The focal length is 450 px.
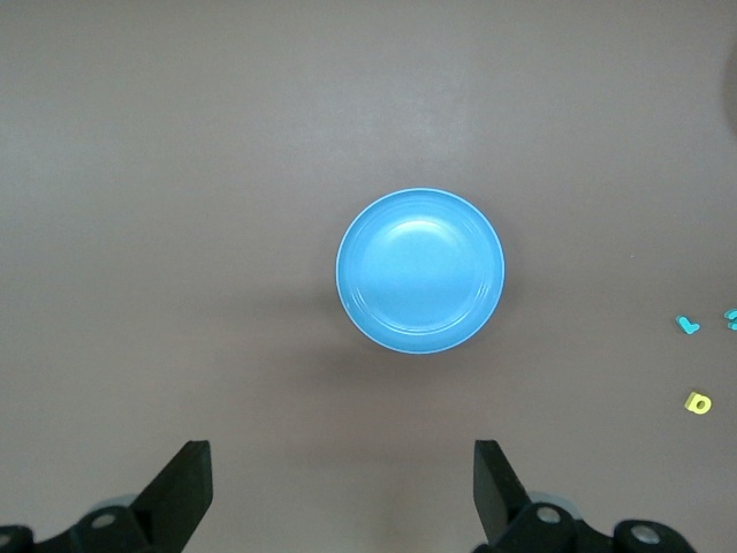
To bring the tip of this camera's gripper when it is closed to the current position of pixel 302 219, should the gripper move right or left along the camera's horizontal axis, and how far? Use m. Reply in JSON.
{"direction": "left", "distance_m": 0.074}

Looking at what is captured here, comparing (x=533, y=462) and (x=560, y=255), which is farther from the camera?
(x=533, y=462)

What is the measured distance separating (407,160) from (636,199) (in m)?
0.274

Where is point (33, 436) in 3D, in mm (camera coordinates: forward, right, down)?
(612, -468, 214)

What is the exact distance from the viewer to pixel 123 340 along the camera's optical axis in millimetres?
581

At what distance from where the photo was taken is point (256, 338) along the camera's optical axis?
573 millimetres

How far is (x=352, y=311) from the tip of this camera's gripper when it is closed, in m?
0.376

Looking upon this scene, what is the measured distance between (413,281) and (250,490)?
0.368 metres

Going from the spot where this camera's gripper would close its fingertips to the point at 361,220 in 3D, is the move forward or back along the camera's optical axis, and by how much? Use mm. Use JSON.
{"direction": "forward", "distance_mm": 354}

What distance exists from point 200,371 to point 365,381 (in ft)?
0.712

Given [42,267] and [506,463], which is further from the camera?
[42,267]

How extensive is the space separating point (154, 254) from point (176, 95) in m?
0.193

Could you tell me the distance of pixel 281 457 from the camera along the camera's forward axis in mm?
602

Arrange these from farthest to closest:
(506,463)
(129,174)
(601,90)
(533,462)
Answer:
1. (533,462)
2. (129,174)
3. (601,90)
4. (506,463)

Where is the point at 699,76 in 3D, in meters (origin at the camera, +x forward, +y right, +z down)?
(0.494, 0.365, -0.228)

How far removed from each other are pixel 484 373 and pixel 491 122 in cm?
30.6

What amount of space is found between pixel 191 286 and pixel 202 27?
0.305 m

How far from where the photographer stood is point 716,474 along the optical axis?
1.903 feet

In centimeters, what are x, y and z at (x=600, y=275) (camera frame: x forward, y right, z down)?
(53.9, 27.7, -0.7)

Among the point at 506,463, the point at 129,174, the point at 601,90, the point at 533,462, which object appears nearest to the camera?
the point at 506,463

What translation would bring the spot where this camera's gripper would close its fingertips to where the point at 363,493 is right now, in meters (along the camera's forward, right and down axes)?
(0.443, -0.002, 0.228)

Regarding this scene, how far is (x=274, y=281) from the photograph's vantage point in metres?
0.558

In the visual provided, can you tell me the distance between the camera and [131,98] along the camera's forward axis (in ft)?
1.719

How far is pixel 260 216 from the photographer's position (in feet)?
1.784

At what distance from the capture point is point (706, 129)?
50.3cm

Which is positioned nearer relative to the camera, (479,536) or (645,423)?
(645,423)

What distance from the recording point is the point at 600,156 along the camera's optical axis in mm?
514
